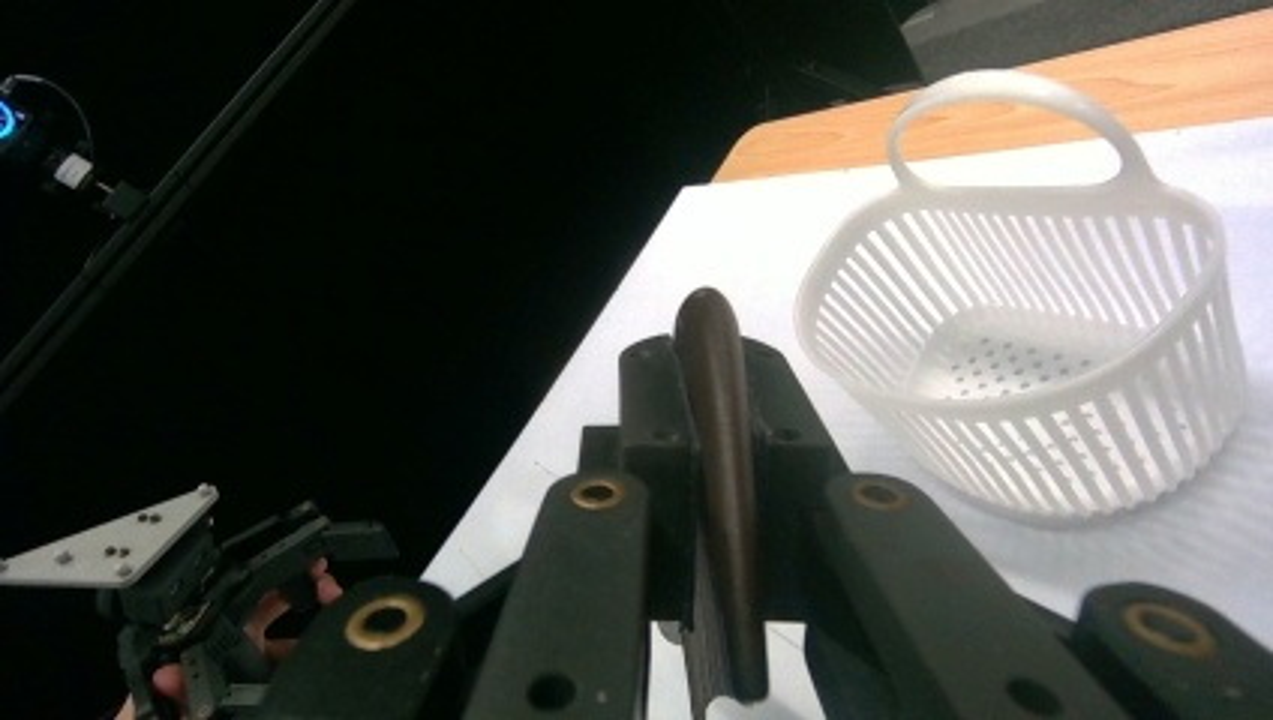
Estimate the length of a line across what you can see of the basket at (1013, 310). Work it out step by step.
Real size ≈ 14.8 cm
Edge pixels: (894, 175), (1203, 464)
Size in the image = √((1203 - 894)² + (464 - 175)²) = 423 px
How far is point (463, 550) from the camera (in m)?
0.540
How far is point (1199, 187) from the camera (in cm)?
28.5
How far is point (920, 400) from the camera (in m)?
0.210
